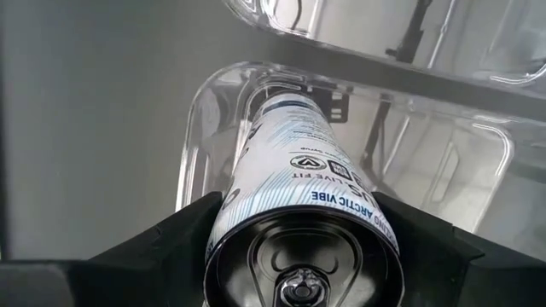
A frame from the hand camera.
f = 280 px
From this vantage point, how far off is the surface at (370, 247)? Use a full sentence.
The distance between the camera and the surface at (370, 247) comes out to 2.9 inches.

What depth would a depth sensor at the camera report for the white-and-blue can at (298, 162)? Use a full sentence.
The white-and-blue can at (298, 162) lies at roughly 3.5 inches from the camera.

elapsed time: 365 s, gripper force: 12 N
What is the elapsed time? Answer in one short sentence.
The elapsed time is 365 s.

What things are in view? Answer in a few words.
A drink can, clear plastic bins, black gripper fingers

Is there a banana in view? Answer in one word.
No

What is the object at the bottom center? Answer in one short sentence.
It is a white and blue drink can.

